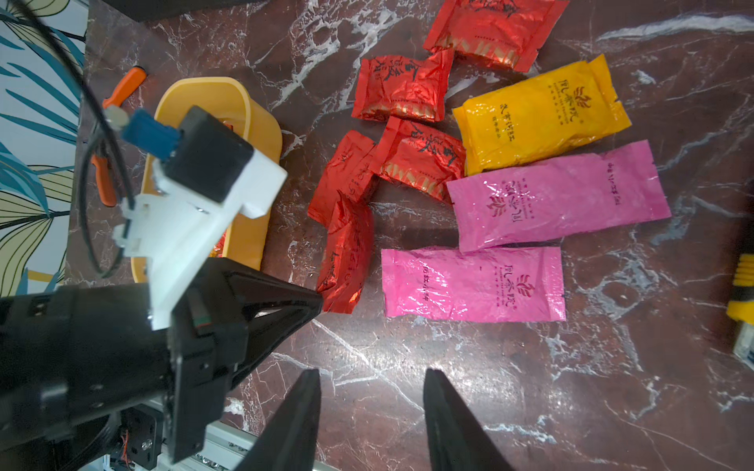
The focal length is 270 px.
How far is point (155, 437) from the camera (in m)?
0.37
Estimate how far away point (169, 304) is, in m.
0.12
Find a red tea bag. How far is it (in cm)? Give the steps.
Location: (422, 156)
Edge pixels: (410, 185), (432, 128)
Apparent span = sqrt((432 - 410)^2 + (185 - 128)^2) = 61 px
Real span: about 5.1 cm
Depth = focal length * real span / apparent span = 270 * 5.1 / 61 = 22.6 cm
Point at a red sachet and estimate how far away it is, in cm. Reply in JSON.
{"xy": [401, 87], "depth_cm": 24.0}
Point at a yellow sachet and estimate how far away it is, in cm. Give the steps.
Location: (532, 120)
Edge pixels: (524, 80), (551, 156)
Apparent span = sqrt((551 - 524)^2 + (156 - 80)^2) = 81 px
Real span: about 5.6 cm
Depth = focal length * real span / apparent span = 270 * 5.6 / 81 = 18.7 cm
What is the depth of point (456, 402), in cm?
7.6
